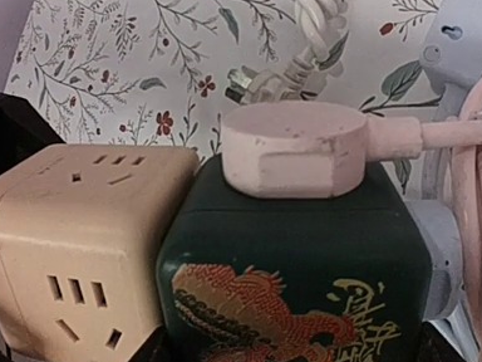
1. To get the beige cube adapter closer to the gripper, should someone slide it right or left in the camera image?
right
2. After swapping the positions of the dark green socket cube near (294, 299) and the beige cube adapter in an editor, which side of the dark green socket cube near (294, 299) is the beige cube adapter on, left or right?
right
